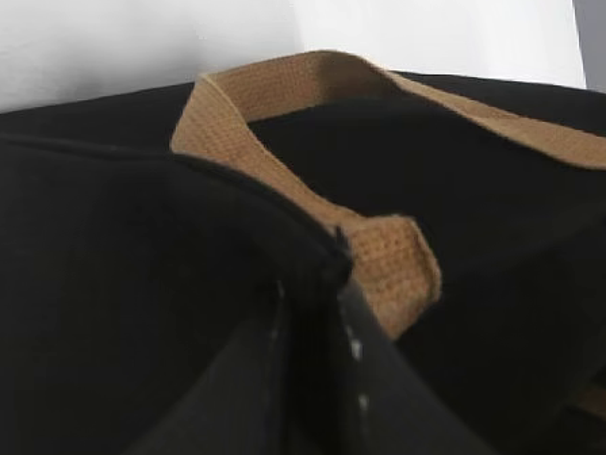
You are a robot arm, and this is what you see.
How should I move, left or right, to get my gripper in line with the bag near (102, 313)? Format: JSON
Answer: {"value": "left"}
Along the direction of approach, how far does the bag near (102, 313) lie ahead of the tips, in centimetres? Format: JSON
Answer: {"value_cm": 1.9}
